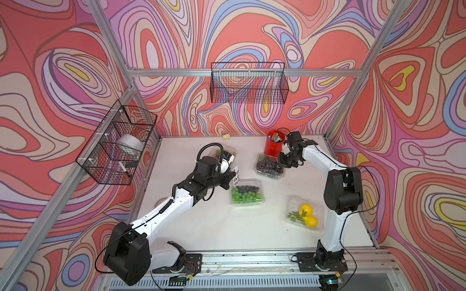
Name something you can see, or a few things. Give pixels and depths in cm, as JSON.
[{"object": "clear box with lemons", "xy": [298, 212], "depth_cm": 84.9}]
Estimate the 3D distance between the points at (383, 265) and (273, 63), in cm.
103.6
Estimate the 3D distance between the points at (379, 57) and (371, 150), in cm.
43.7
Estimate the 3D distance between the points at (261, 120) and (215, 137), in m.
0.346
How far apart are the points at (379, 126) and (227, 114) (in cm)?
79.1
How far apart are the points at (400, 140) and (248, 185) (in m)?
0.680
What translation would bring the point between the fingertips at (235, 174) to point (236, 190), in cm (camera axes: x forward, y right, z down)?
12.0, 0.4, 9.5
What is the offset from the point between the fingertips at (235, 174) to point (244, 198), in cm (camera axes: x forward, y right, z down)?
7.8, 4.5, 12.7
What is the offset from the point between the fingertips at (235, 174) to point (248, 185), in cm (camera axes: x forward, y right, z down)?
15.2, 6.8, 7.6
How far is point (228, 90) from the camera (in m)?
1.017
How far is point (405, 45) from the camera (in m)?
0.690
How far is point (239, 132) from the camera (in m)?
1.261
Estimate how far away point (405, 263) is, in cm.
70.7
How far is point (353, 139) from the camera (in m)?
1.000
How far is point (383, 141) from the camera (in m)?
0.792
